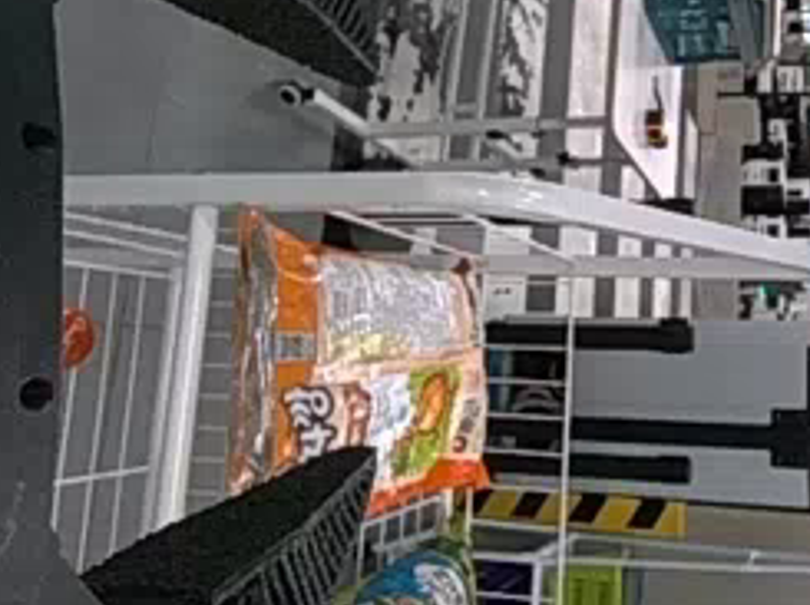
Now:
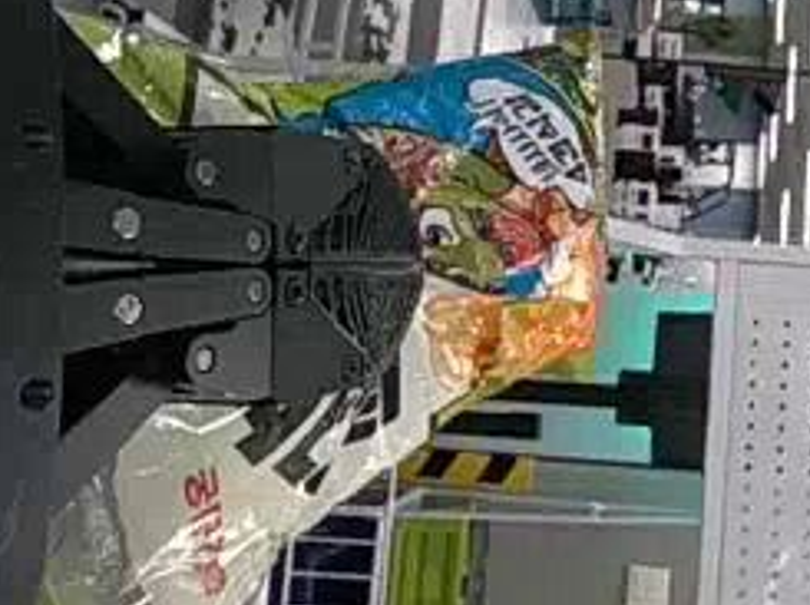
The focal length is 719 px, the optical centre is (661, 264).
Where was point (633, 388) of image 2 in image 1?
[788, 428]
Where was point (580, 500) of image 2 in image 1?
[734, 548]
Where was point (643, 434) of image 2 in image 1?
[800, 478]
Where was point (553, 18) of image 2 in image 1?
[681, 57]
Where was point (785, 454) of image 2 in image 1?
out of view
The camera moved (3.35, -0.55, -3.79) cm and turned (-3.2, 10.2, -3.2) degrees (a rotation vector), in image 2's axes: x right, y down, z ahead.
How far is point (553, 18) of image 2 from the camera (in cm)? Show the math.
Match in image 1: (681, 57)
Lens distortion: small
Corrected for the turn = (681, 57) rotated by (3.2, -10.2, 3.2) degrees = (564, 8)
Disparity in x = 564 − 553 = 11 px
Pixels from centre = 564 − 661 = -97 px
Depth = (focal length × move right − pixels from centre × move ahead) ÷ disparity = (719 × 3.35 − (-97) × (-3.79)) ÷ 11 = (2408.65 − 367.63) ÷ 11 = 2041.02 ÷ 11 = 185.5 cm
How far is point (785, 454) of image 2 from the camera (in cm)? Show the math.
Match in image 1: out of view, so can't triangulate
Estimated depth ≈ 55.4 cm
